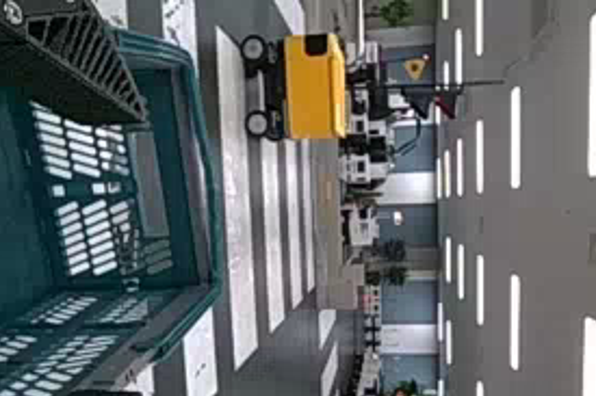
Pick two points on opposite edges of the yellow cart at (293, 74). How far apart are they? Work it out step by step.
True size ≈ 69.1 cm
Endpoints: (293, 37), (293, 137)
Size in pixels = 137 − 37 = 100 px
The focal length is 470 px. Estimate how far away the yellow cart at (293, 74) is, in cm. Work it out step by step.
Distance = focal length × true size / size in pixels = 470 × 69.1 / 100 = 324.8 cm
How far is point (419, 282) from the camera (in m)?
13.763
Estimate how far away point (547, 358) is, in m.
4.894
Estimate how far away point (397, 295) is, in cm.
1398.1
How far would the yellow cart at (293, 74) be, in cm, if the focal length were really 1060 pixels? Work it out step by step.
Distance = focal length × true size / size in pixels = 1060 × 69.1 / 100 = 732.5 cm
